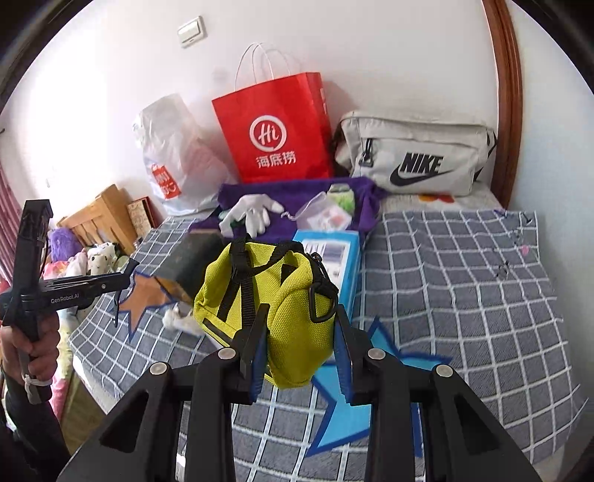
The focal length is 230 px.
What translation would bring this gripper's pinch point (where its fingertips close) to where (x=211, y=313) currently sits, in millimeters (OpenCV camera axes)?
(-66, 7, 21)

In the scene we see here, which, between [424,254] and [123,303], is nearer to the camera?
[424,254]

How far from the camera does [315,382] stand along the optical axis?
0.214m

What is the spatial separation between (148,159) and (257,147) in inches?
11.17

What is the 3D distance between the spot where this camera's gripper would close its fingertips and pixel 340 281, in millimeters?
121

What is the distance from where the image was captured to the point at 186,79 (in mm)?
458

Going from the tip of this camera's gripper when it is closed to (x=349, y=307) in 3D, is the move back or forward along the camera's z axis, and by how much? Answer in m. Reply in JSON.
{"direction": "forward", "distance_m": 0.113}

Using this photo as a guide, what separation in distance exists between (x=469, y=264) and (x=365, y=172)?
27.8 centimetres

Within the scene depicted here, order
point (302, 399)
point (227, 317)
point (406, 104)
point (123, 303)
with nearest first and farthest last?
1. point (227, 317)
2. point (302, 399)
3. point (123, 303)
4. point (406, 104)

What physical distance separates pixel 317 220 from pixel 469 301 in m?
0.278

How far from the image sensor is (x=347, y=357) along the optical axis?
0.076 m

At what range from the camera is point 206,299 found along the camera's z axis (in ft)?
0.508

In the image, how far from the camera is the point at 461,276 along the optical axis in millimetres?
265

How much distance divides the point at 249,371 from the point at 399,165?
0.449m

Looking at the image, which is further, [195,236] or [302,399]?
[195,236]

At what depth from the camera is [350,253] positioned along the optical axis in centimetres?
27.4

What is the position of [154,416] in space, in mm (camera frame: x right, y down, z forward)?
(-40, 45, 41)

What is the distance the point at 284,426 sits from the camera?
185 millimetres

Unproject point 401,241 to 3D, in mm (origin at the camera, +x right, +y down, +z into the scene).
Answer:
(159, -17, 342)

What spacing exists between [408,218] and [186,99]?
0.674 metres

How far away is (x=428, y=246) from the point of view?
0.323 m

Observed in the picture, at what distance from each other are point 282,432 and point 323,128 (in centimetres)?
52.3

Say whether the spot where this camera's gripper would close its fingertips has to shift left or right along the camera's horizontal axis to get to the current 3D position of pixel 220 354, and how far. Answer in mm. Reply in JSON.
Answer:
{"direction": "left", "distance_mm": 31}

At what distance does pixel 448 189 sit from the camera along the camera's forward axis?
1.315 ft

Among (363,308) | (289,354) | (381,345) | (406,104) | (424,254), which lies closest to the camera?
(289,354)

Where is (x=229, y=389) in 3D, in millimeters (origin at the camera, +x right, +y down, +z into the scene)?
(-23, 44, 62)

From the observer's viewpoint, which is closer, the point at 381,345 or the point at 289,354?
the point at 289,354
